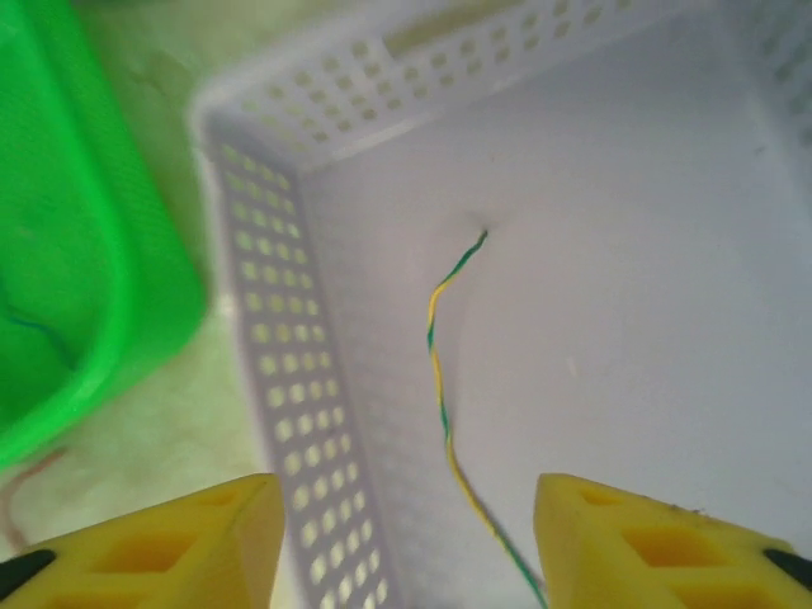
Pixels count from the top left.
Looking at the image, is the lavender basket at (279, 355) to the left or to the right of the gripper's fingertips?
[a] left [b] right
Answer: [a] left
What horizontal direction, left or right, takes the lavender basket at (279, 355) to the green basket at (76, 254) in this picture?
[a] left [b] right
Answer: [a] left
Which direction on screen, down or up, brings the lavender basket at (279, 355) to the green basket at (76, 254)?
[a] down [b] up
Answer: [b] up
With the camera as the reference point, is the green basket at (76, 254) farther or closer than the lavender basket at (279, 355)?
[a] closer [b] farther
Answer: [b] farther
